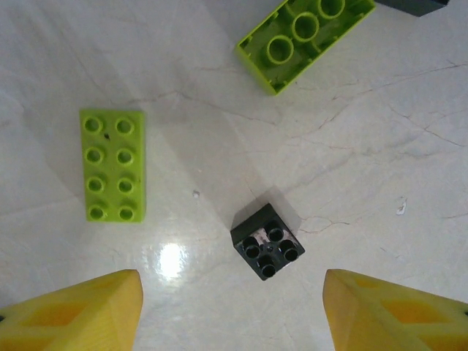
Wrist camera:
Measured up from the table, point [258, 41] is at 0.017 m.
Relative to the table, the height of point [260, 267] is 0.022 m.
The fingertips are 0.087 m off the table.
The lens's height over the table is 0.168 m.
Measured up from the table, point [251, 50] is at 0.018 m.
